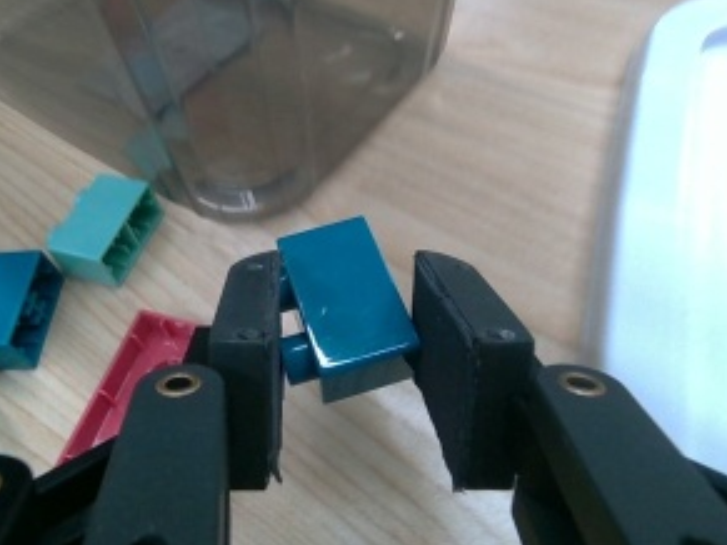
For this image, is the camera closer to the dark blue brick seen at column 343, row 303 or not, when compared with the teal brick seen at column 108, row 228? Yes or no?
Yes.
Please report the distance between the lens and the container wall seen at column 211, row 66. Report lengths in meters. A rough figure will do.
Roughly 0.12 m from the viewpoint.
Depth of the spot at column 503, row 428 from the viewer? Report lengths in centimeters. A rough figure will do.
Roughly 8 cm from the viewpoint.
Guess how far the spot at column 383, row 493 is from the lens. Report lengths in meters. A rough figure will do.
0.13 m, roughly.
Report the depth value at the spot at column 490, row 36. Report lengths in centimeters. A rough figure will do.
It's roughly 22 cm from the lens.
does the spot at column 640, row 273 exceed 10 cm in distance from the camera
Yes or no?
Yes.
